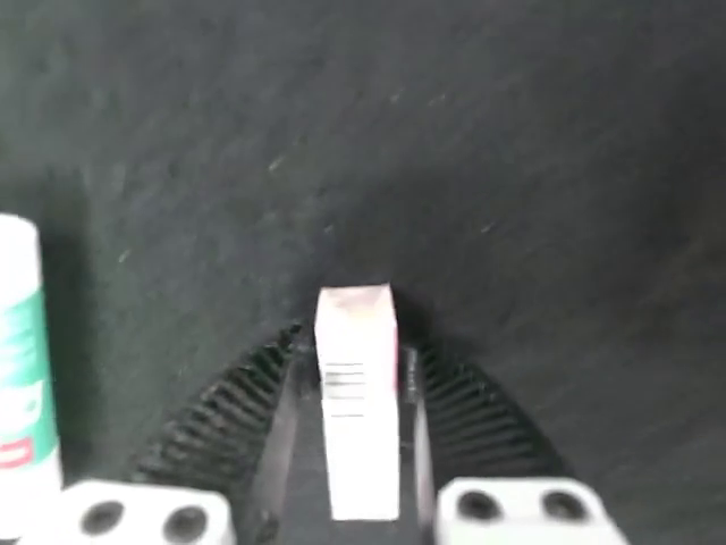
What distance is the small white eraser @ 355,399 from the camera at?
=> 11.8 centimetres
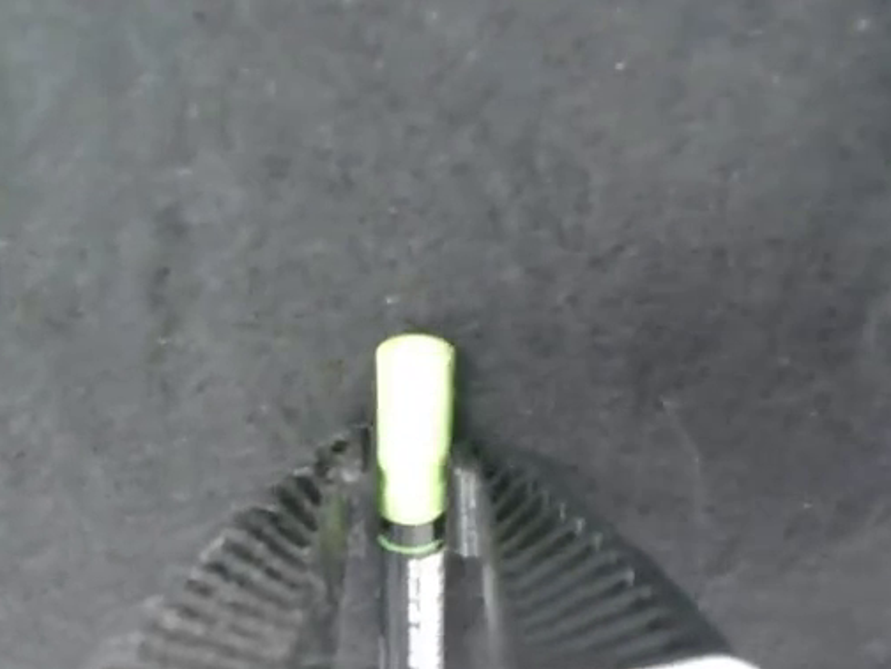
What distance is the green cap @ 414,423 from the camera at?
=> 11.1 centimetres
